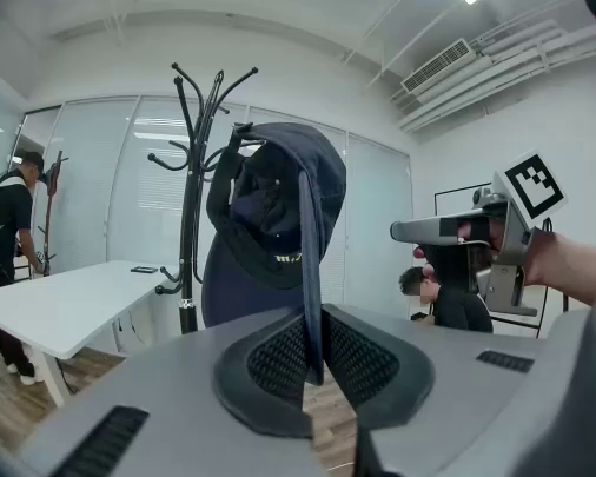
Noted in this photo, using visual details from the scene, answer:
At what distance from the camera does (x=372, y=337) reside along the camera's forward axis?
0.069 m

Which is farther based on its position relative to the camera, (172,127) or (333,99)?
(333,99)

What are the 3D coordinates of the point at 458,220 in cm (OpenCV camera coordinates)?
(16.8, -1.5, 14.3)

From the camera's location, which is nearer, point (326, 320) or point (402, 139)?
point (326, 320)

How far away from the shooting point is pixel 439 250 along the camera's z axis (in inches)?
6.94

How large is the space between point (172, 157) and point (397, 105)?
2913 mm

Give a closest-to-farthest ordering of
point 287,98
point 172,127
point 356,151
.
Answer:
point 172,127 → point 287,98 → point 356,151

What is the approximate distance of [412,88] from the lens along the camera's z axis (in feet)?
4.427

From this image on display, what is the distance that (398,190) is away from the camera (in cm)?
192.9

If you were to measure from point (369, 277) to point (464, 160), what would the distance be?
184.4 cm

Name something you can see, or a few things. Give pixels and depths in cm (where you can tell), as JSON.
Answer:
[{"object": "rack", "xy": [189, 223], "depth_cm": 45.6}, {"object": "cap", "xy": [276, 225]}]

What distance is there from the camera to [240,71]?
4.391 ft

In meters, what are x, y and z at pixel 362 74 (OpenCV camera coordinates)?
(0.834, -2.248, 1.742)

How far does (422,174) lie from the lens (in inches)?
80.63

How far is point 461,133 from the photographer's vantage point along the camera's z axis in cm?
143.5

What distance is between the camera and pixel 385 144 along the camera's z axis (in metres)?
1.859

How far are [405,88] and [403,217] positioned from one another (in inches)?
62.60

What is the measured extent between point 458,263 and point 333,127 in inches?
76.44
